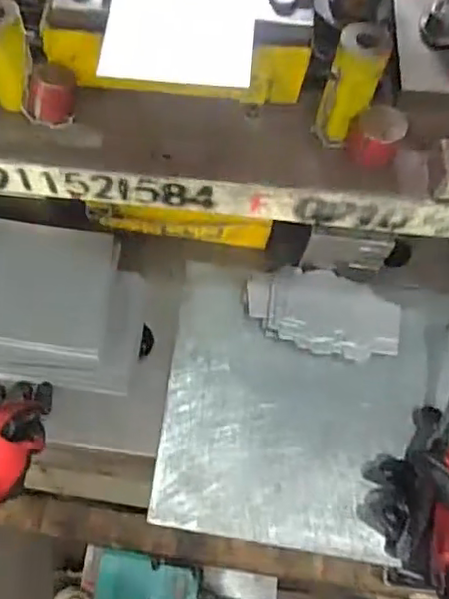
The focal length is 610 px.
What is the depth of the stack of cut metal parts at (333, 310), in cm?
58.7
